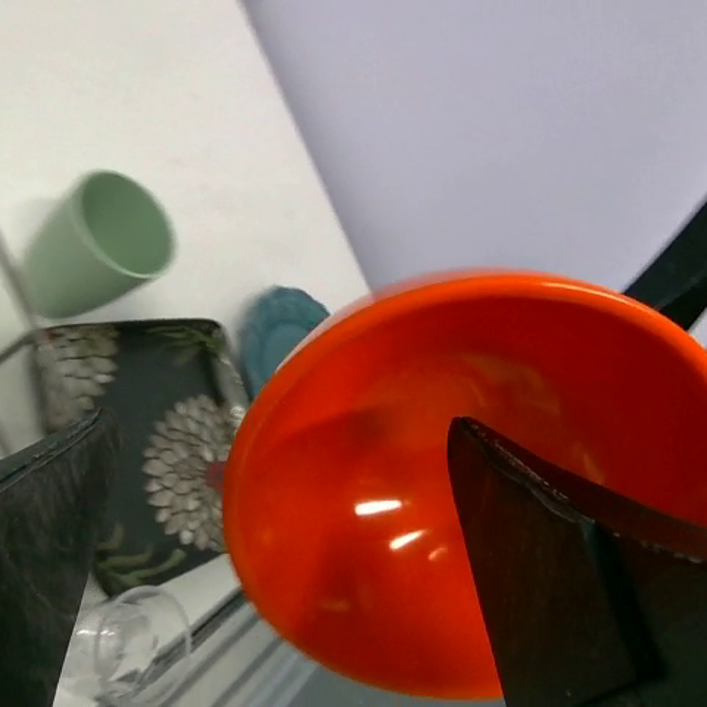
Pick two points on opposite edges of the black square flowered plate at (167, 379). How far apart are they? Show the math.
Actual span ≈ 19.4 cm
Opposite edges: (124, 323), (182, 571)
Span in pixels = √((182 − 124)² + (571 − 323)²) = 255 px
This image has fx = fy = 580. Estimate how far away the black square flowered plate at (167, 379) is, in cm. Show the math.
Distance from the camera = focal length × actual span / span in pixels = 580 × 19.4 / 255 = 44.1 cm
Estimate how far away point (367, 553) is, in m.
0.16
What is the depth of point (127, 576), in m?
0.38
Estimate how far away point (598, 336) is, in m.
0.13
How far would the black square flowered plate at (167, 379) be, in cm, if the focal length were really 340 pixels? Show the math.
Distance from the camera = focal length × actual span / span in pixels = 340 × 19.4 / 255 = 25.9 cm
